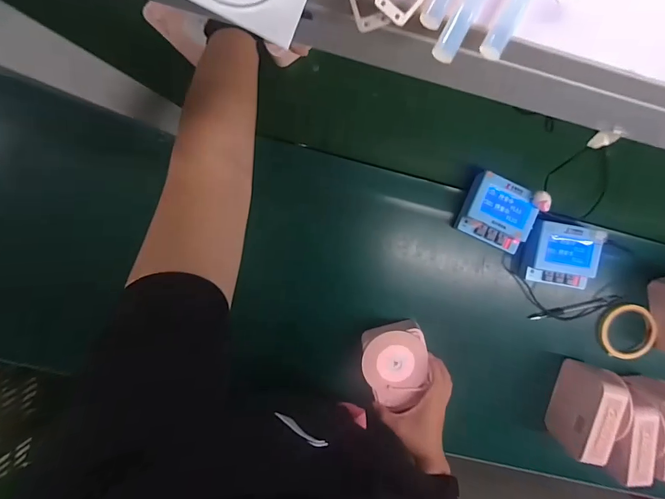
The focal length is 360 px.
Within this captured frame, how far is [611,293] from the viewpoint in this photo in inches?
22.89

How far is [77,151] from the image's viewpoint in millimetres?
693

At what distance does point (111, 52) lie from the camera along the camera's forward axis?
463 millimetres

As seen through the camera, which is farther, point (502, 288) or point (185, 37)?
point (502, 288)

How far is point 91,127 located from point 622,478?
1.06 m

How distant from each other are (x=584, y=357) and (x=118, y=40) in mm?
846

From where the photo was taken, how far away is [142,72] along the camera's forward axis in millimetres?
499

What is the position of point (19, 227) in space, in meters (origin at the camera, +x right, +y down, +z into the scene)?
(-0.501, -0.039, 0.632)

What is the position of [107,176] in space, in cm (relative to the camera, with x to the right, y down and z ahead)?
(-43.1, -14.5, 73.5)

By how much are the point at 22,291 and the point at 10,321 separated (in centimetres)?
5.1

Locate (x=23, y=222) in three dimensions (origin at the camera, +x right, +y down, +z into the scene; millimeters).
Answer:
(-498, -47, 636)

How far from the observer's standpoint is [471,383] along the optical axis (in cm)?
60.6

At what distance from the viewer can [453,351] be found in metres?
0.60

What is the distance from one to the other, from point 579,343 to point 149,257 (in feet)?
2.18

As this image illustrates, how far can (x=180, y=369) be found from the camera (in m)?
1.54

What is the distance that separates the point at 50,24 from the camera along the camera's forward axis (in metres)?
0.40

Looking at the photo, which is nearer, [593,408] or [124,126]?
[593,408]

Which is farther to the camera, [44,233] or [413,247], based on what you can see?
[44,233]

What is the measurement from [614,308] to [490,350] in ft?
0.71

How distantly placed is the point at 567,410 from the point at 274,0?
2.255 ft

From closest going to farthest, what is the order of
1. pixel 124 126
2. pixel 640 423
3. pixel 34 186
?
pixel 640 423, pixel 34 186, pixel 124 126

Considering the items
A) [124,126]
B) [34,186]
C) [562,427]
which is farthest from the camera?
[124,126]

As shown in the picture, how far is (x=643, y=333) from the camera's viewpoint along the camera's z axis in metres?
0.58
